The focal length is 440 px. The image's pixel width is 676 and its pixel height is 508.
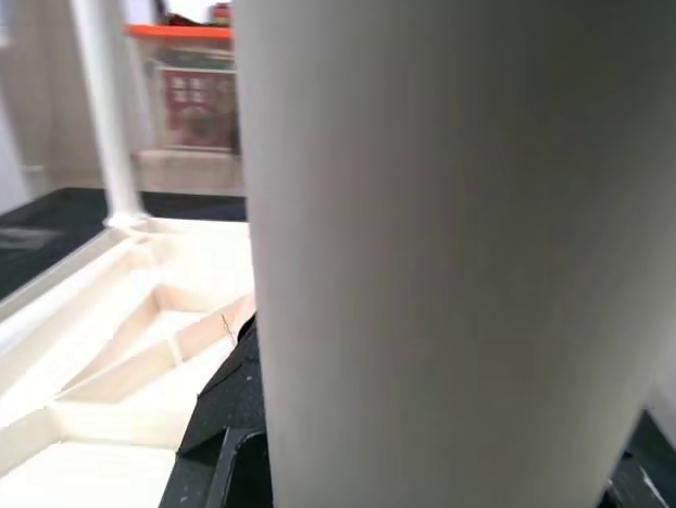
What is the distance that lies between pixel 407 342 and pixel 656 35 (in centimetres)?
3.5

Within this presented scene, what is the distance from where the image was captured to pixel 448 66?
0.04 metres

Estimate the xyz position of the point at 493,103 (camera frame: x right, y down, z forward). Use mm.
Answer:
(14, -13, 38)

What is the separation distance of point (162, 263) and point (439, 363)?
17.23 inches

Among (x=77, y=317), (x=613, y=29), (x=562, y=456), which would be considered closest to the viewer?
(x=613, y=29)

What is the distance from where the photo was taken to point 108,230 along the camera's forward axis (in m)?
0.49

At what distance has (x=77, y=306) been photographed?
387 millimetres

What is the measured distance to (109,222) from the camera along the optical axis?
0.52 metres

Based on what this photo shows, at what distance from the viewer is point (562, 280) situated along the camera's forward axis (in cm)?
4.4

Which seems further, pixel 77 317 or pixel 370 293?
pixel 77 317

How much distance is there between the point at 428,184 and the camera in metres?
0.04

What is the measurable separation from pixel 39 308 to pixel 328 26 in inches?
17.11

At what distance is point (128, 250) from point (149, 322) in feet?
0.40

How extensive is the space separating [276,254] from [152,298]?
0.38 m

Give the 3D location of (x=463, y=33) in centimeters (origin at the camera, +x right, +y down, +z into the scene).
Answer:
(1.1, -1.8, 3.6)

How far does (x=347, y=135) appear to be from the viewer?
41 millimetres

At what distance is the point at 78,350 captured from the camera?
34.1cm

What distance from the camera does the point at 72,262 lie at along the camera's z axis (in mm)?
440

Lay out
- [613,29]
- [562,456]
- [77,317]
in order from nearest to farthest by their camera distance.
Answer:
1. [613,29]
2. [562,456]
3. [77,317]

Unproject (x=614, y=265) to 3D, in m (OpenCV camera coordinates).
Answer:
(0.028, 0.001, 0.044)

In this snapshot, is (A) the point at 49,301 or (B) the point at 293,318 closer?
(B) the point at 293,318

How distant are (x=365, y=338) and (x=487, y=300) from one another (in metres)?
0.01
